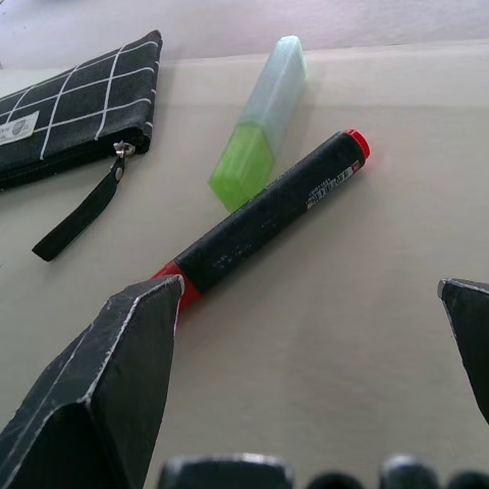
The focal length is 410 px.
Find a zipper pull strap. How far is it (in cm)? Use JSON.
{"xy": [52, 245], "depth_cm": 20.1}
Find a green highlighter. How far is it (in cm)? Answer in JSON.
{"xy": [241, 172], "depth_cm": 17.1}
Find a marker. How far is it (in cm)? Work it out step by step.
Location: (219, 252)
Edges: (251, 199), (278, 232)
Apparent span = √((278 − 251)² + (232 − 199)²) = 43 px
Physical span ≈ 1.7 cm
Depth = focal length × physical span ÷ apparent span = 410 × 1.7 ÷ 43 = 16.2 cm
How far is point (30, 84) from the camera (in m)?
0.35
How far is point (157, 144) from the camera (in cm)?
23.3
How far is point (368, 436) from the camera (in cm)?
11.1
